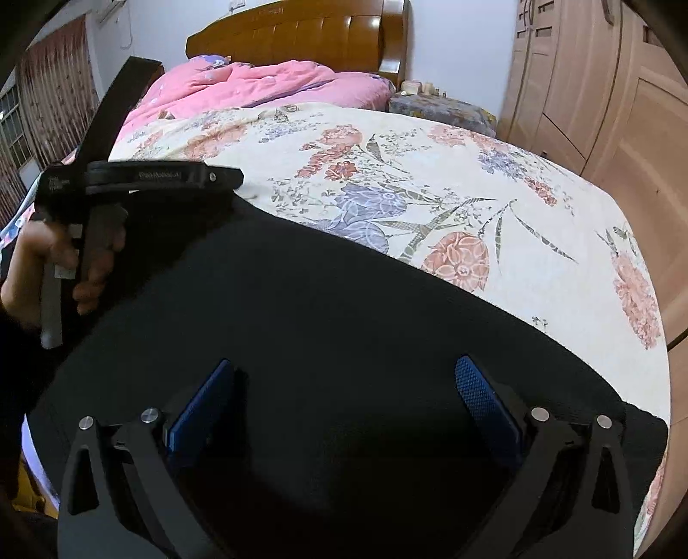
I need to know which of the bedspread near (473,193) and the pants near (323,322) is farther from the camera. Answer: the bedspread
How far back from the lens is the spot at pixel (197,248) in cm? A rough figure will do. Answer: around 16 cm
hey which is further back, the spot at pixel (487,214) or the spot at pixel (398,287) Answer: the spot at pixel (487,214)
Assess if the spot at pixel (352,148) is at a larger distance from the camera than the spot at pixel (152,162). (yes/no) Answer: yes
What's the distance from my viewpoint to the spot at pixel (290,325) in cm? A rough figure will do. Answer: around 12 cm
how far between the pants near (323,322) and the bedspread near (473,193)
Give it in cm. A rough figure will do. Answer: around 18 cm
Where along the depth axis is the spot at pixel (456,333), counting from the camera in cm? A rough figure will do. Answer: around 11 cm
